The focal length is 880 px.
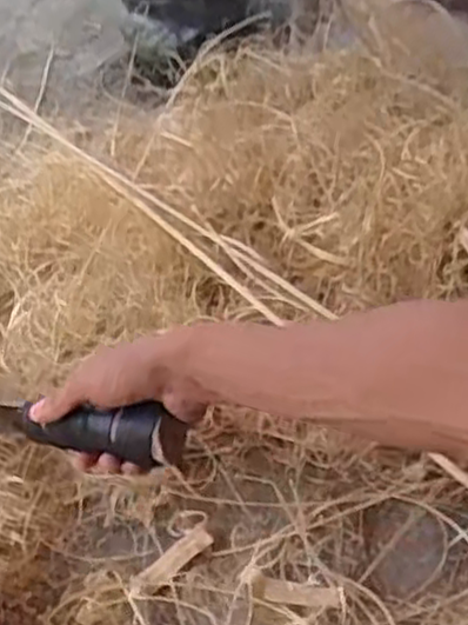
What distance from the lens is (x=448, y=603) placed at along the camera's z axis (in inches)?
26.86

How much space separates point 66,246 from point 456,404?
62.0cm

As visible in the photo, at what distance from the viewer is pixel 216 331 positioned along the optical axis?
1.773 ft

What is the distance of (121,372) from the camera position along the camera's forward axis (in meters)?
0.579

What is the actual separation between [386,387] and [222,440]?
39.0 cm

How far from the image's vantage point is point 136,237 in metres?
0.920

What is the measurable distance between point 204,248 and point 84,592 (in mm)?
354

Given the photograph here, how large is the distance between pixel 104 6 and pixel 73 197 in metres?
0.708

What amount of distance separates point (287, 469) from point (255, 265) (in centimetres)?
19.3

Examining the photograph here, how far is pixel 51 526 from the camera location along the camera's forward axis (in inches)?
29.27

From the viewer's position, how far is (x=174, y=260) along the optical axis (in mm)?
897

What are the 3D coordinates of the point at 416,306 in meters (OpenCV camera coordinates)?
(0.092, -0.002, 0.453)

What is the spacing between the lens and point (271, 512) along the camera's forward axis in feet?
2.485

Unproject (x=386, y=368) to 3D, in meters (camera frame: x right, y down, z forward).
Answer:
(0.078, 0.030, 0.456)

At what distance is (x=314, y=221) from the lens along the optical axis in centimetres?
81.3

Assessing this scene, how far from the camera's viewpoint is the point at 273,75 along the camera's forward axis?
105.9cm

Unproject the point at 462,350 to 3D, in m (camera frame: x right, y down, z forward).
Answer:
(0.109, 0.019, 0.426)

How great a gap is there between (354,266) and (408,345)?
0.353 meters
